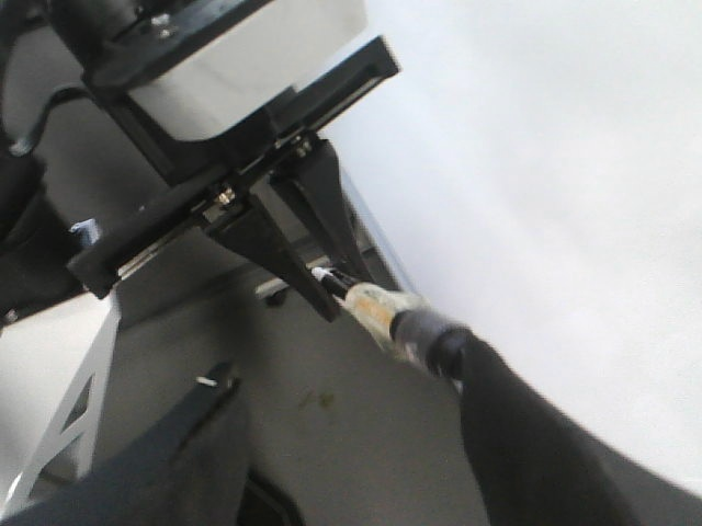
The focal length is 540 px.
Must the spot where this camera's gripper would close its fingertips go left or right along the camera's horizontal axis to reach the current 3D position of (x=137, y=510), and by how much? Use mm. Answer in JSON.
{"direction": "left", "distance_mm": 28}

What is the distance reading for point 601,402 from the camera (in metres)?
0.419

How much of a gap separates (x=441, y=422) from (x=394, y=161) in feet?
2.473

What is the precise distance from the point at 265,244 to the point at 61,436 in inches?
17.01

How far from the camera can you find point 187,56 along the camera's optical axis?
0.447 ft

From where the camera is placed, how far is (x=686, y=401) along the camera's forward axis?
0.369 m

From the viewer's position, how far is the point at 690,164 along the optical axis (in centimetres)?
35.6

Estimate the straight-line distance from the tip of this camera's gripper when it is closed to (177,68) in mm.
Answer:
92

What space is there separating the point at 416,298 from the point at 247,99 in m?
0.099

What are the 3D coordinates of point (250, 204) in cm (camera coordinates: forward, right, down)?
(21.2, -3.8, -1.8)

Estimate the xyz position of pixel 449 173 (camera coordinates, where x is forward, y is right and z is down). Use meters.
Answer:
(0.532, 0.100, -0.075)

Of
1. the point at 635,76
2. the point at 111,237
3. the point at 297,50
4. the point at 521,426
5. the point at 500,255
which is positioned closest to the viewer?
the point at 521,426

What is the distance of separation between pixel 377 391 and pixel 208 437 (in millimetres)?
1177

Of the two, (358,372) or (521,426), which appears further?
(358,372)

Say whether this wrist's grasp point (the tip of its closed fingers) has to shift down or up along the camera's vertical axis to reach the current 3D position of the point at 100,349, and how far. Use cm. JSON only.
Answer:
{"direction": "down", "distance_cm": 6.2}

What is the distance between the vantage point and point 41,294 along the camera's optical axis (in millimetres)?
512

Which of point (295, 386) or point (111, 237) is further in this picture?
point (295, 386)

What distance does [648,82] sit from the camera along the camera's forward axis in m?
0.373

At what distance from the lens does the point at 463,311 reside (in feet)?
1.735

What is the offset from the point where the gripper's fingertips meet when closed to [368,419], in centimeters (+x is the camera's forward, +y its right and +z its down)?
(107.2, 4.1, 33.9)

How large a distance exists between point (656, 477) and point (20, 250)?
0.509m

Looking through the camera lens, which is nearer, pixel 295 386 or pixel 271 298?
pixel 295 386

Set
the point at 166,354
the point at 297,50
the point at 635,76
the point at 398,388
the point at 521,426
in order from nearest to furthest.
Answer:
the point at 521,426 < the point at 297,50 < the point at 635,76 < the point at 398,388 < the point at 166,354

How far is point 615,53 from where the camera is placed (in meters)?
0.391

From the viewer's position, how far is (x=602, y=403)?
16.48 inches

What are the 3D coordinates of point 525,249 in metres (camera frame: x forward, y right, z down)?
(0.465, 0.153, -0.001)

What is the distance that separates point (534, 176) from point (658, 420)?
8.02 inches
